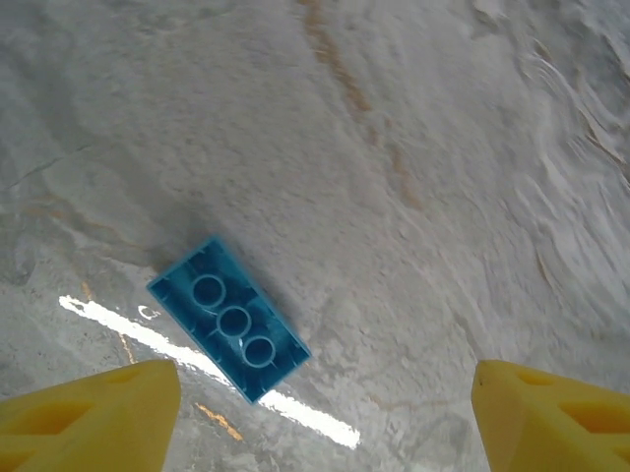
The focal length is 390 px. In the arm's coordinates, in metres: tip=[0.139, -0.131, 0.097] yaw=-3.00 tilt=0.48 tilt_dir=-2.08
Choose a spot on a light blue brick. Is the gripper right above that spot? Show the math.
Light blue brick: pixel (228, 318)
Spot straight below the gripper: (273, 307)
Error right in the picture ~ -0.020 m
Error up in the picture ~ -0.002 m
Picture right, in the arm's axes = (cos(yaw), sin(yaw)) = (cos(-3.00), sin(-3.00)) = (-0.990, -0.141)
Picture up, in the arm's axes = (-sin(yaw), cos(yaw)) = (0.141, -0.990)
Move = error right * picture right + error up * picture up = -0.020 * (-0.990, -0.141) + (-0.002) * (0.141, -0.990) = (0.020, 0.005) m
Goal = tip + move = (0.139, -0.131) + (0.020, 0.005) = (0.159, -0.126) m
Distance to move = sqrt(0.020**2 + 0.005**2) = 0.021 m
Lined up (within 0.02 m)? 0.021 >= 0.02, so no
